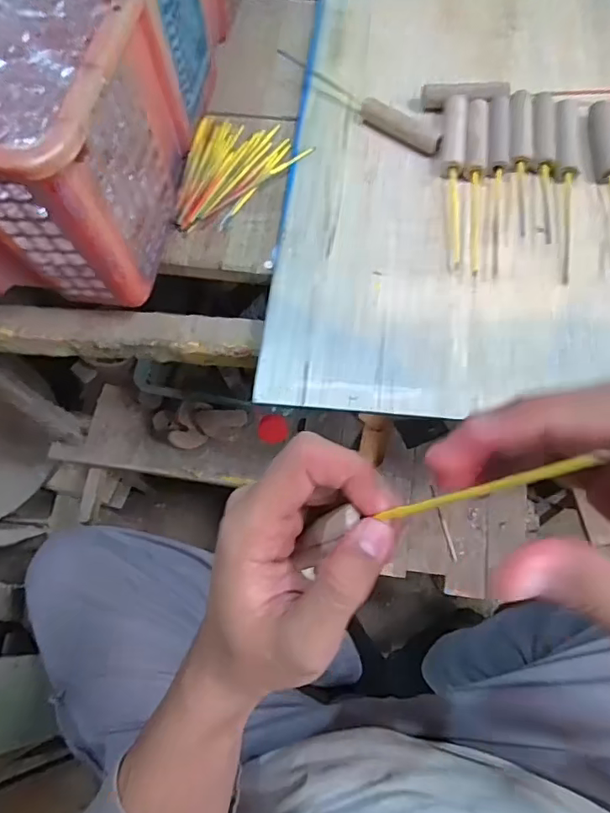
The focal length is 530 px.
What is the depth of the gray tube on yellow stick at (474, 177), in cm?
44.1
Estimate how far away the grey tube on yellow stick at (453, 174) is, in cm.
44.6
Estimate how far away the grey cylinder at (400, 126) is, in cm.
47.2
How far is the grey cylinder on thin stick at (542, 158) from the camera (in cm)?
44.9
